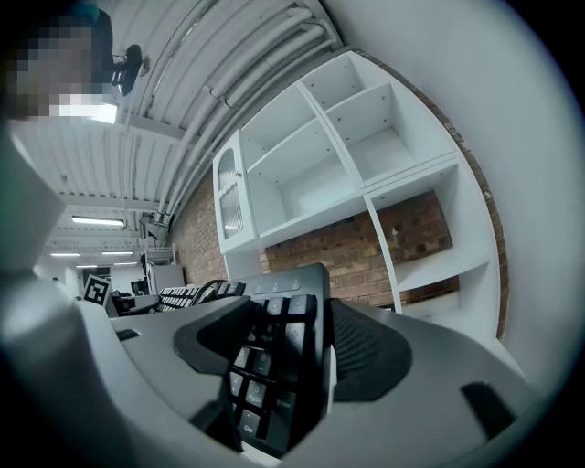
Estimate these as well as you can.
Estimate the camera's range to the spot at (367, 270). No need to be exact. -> 0.58 meters.
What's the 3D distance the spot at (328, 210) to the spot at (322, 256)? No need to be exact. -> 0.36 meters.
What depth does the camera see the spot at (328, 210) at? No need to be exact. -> 0.40 meters.
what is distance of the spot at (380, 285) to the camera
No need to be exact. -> 0.54 meters.
